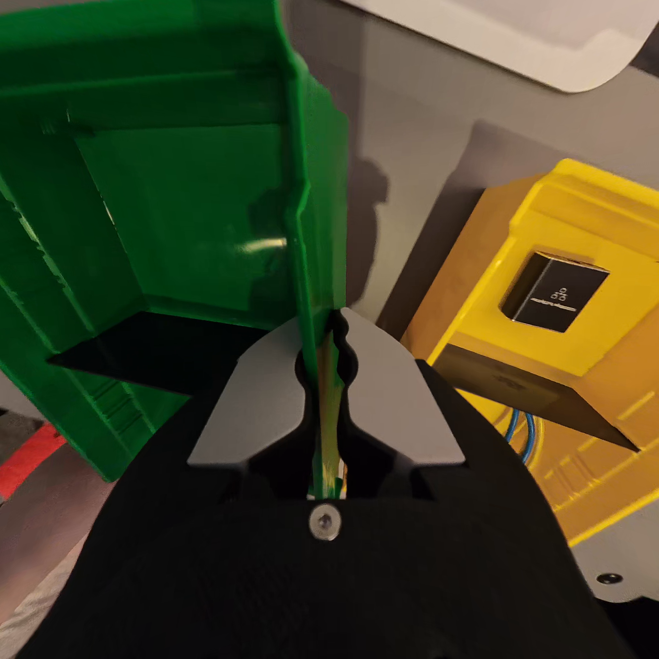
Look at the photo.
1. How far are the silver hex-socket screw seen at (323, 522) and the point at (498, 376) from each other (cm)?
25.5 cm
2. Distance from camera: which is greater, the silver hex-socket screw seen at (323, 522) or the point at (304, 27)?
the point at (304, 27)
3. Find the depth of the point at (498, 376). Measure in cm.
25.4 cm
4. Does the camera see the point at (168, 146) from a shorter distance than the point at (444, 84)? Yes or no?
yes
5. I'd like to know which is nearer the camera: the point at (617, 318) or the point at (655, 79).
the point at (655, 79)
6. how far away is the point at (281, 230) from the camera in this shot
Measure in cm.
17.2 cm
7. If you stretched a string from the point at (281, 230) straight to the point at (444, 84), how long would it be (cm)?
15.3 cm
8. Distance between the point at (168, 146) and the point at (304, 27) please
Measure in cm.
12.3 cm
